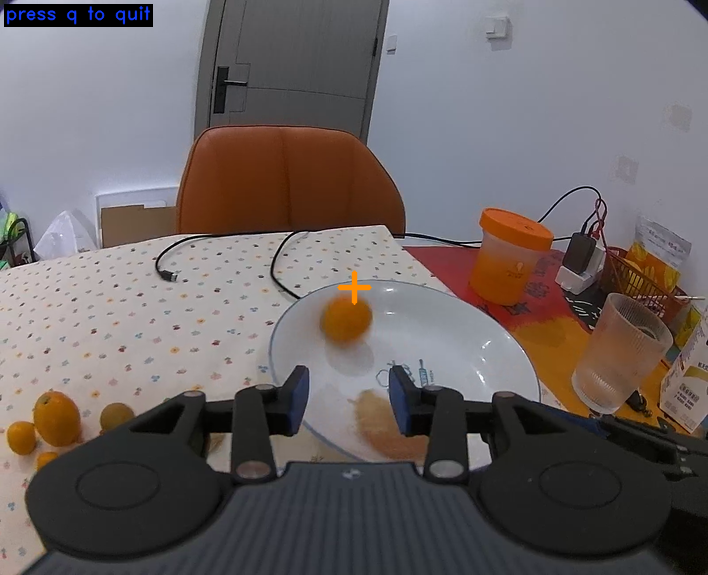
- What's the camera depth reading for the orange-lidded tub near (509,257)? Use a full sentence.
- The distance from the camera to the orange-lidded tub near (509,257) comes out to 370 mm.
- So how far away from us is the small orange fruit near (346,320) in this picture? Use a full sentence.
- From where the picture was taken, the small orange fruit near (346,320) is about 261 mm away.
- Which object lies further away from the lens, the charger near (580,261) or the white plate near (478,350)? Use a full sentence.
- Given the charger near (580,261) and the white plate near (478,350), the farther one from the lens is the charger.
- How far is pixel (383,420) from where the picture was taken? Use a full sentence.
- The range from the camera to pixel (383,420) is 218 mm.
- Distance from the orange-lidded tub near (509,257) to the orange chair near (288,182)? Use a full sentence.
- In the real scene, the orange chair near (288,182) and the orange-lidded tub near (509,257) are separated by 441 mm, point to point.
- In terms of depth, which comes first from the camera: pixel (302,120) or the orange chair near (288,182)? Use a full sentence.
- Weighing pixel (302,120) against the orange chair near (288,182) for camera distance, the nearer is the orange chair near (288,182).
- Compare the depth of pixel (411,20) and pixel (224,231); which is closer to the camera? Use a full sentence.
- Between pixel (411,20) and pixel (224,231), the one closer to the camera is pixel (224,231).
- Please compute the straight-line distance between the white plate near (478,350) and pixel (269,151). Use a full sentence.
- Measured point to point, the white plate near (478,350) and pixel (269,151) are 515 mm apart.
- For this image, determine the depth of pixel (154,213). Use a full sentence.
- Pixel (154,213) is at a depth of 1333 mm.
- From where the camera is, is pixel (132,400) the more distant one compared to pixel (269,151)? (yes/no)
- no
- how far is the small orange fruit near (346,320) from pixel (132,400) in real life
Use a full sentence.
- The direct distance between pixel (132,400) and the small orange fruit near (346,320) works out to 180 mm.
